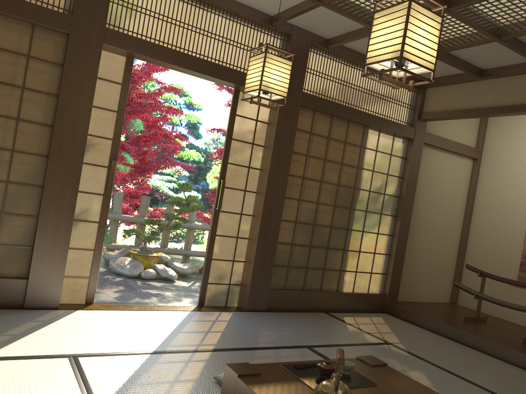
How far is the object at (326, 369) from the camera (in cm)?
227.6
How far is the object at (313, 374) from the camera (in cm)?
232.5
